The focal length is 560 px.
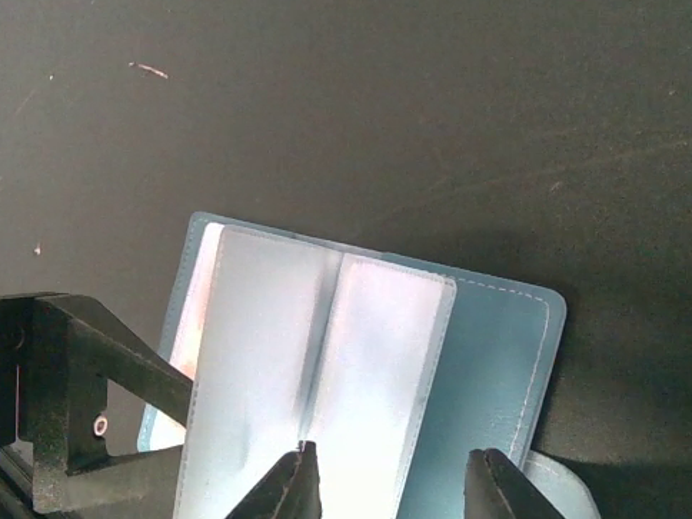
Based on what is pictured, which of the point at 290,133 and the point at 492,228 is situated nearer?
the point at 492,228

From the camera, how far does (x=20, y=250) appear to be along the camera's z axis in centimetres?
35.3

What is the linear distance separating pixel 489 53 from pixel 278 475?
5.49 inches

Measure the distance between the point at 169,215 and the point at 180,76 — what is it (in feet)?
0.224

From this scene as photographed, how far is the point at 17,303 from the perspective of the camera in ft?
0.554

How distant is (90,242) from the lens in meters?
0.300

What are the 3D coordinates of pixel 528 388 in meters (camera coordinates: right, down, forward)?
(0.047, 0.033, 0.141)

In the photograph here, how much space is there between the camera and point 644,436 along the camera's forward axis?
125mm

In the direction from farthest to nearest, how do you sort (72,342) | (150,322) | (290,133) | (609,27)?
(150,322)
(290,133)
(72,342)
(609,27)

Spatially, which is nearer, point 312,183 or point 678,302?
point 678,302

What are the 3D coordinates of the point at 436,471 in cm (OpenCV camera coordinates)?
(2.5, 5.9, 15.1)

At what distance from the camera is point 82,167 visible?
31.9 cm

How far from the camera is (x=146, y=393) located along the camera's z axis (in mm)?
158

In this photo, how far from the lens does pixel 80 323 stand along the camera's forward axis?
16.7 centimetres

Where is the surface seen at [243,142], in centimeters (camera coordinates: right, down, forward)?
(-4.2, -4.8, 23.5)

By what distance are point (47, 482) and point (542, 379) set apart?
0.150 meters

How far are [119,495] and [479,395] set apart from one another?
0.108m

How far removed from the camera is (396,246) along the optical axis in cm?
17.9

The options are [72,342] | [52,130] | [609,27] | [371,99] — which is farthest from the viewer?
[52,130]

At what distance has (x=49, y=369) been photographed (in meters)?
0.172

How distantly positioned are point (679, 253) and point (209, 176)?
18.4 cm

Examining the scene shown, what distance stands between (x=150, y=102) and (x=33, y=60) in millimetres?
163

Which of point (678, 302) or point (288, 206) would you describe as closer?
point (678, 302)
